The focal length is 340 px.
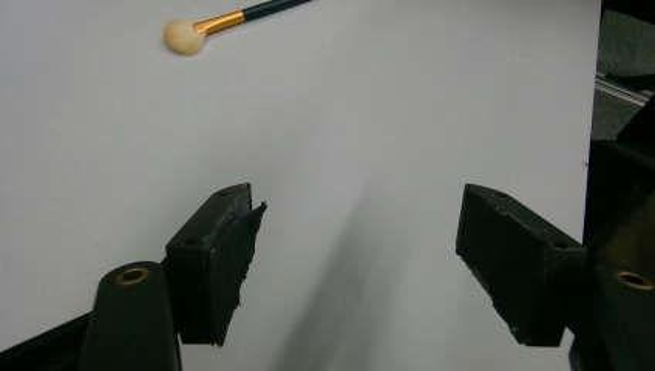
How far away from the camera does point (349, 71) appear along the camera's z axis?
0.226 metres

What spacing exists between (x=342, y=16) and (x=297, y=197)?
156mm

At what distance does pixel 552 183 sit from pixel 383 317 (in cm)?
13.3

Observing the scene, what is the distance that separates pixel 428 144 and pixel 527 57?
12.3cm

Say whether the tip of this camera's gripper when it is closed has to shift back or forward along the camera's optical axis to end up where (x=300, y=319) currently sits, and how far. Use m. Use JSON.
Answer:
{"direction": "forward", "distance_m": 0.038}

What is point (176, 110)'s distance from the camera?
199 millimetres

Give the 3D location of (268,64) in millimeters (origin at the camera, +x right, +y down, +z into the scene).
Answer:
(-40, -81, 223)

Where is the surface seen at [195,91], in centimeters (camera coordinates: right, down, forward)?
(-8.2, -5.8, 20.7)

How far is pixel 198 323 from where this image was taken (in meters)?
0.070

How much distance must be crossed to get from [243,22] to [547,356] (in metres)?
0.266

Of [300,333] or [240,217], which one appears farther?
[300,333]

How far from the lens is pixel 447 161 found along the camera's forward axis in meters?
0.199

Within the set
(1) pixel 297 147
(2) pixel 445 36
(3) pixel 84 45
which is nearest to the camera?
(1) pixel 297 147

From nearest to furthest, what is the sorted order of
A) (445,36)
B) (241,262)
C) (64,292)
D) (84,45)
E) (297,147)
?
(241,262), (64,292), (297,147), (84,45), (445,36)

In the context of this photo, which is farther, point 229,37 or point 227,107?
point 229,37

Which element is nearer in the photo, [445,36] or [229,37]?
[229,37]

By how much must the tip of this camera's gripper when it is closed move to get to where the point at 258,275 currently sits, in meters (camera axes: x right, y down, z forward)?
(-0.042, 0.035, 0.045)

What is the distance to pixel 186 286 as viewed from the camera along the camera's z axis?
6.8 centimetres

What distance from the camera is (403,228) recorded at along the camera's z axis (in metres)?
0.177

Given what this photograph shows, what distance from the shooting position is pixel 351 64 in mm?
230

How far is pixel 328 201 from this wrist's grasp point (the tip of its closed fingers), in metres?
0.067

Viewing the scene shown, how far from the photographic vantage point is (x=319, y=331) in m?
0.150

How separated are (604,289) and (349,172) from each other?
0.137 metres

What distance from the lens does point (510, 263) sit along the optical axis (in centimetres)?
7.9

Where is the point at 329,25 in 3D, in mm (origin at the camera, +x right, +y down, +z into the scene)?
(1, -118, 247)

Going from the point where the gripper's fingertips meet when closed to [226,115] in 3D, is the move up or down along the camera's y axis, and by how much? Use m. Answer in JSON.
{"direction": "up", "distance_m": 0.050}

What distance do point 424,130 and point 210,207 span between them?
0.158 meters
